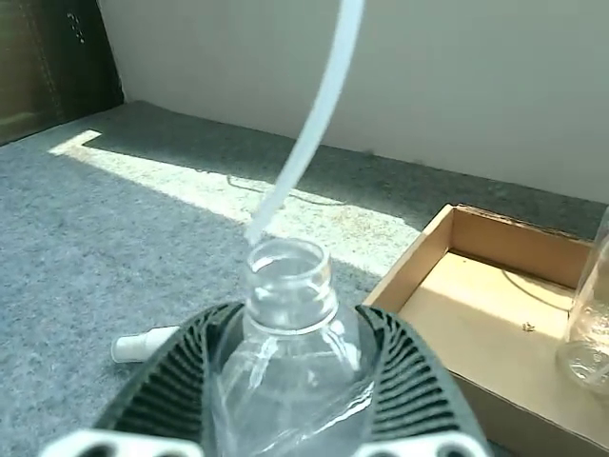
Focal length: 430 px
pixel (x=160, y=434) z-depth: 7.8cm
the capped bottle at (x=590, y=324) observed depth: 27.8cm
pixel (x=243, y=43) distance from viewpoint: 54.0cm
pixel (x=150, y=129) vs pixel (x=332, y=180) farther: Pixel (x=150, y=129)
